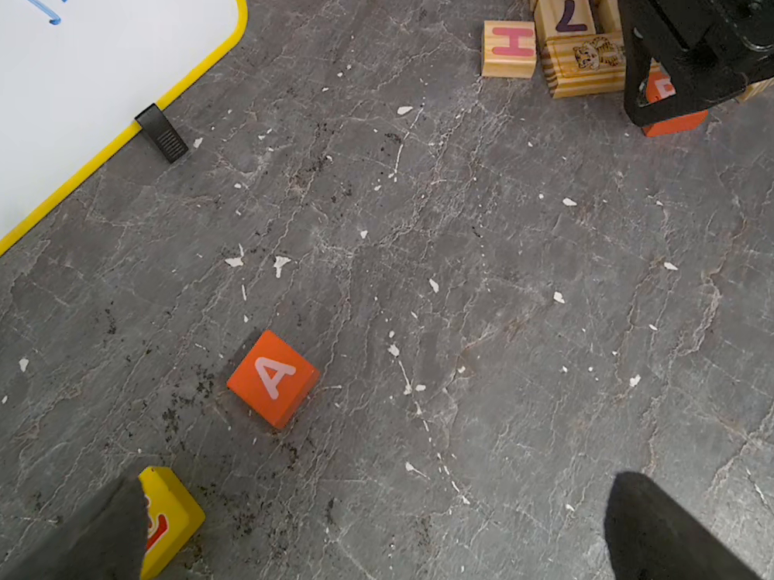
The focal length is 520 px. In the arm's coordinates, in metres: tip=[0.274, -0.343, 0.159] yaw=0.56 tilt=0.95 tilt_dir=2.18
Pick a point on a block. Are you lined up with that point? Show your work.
Block: at (275, 377)
Spot straight below the gripper: (396, 509)
Error right in the image ≈ -0.054 m
Error up in the image ≈ 0.050 m
Image right, in the arm's axes = (cos(yaw), sin(yaw)) = (cos(0.56), sin(0.56)) = (0.847, 0.531)
Image up, in the arm's axes = (-sin(yaw), cos(yaw)) = (-0.531, 0.847)
Move = error right × image right + error up × image up = -0.054 × (0.847, 0.531) + 0.050 × (-0.531, 0.847) = (-0.072, 0.014) m
New position = tip + move = (0.274, -0.343) + (-0.072, 0.014) = (0.202, -0.329) m
Distance to move = √((-0.072)² + 0.014²) = 0.073 m
Lined up (within 0.02 m)? 0.073 ≥ 0.02, so no
